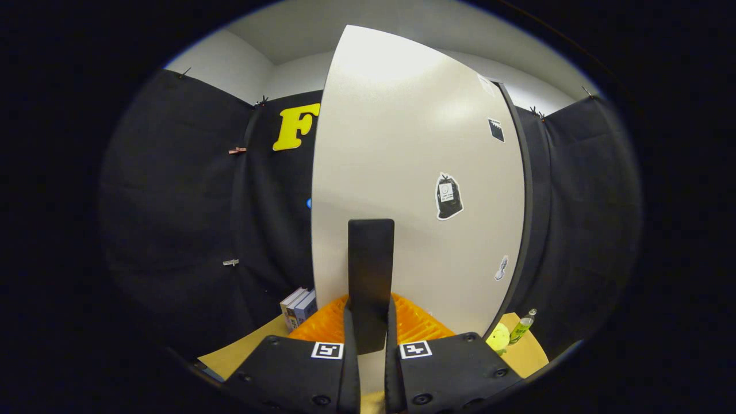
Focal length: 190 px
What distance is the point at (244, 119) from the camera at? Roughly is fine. 0.75 meters.
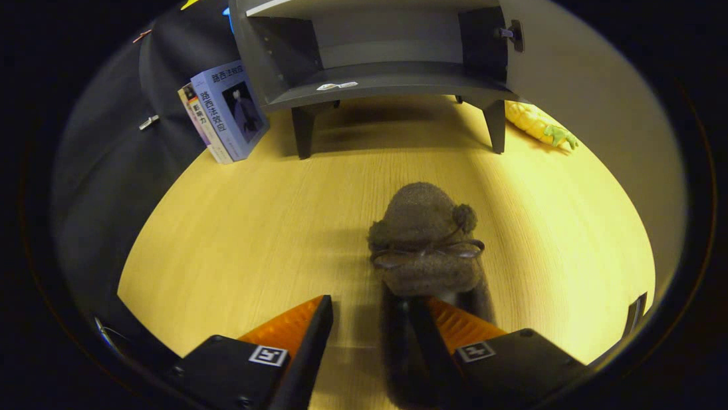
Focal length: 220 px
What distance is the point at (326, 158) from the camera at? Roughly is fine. 0.34 meters.
